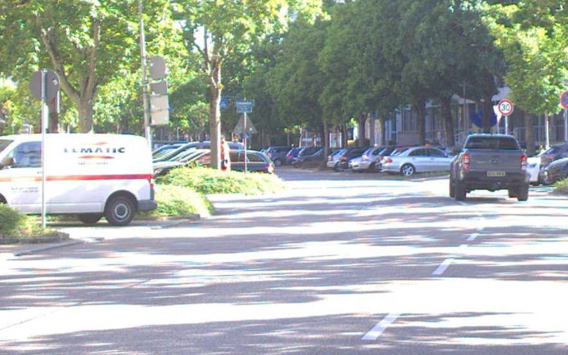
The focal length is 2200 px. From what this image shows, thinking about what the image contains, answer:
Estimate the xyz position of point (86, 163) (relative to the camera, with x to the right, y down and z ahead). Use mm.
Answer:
(-4199, -297, 46925)

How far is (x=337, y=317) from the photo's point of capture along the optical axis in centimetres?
1989

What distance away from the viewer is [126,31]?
55.7 m

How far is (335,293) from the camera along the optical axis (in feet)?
76.3

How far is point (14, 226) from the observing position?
38.3 meters

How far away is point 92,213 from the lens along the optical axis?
46943 millimetres

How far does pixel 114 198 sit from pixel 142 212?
2.43 feet

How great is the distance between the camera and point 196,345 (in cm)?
1741

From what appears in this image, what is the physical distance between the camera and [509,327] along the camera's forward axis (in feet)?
61.5

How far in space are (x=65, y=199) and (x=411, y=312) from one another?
2723 centimetres

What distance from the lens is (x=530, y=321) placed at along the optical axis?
63.2 ft

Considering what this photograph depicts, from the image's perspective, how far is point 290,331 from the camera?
60.7 ft

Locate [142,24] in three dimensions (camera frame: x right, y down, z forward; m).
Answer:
(-3.38, -3.66, 52.81)

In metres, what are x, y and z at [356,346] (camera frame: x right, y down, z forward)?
(0.55, 1.29, 16.84)
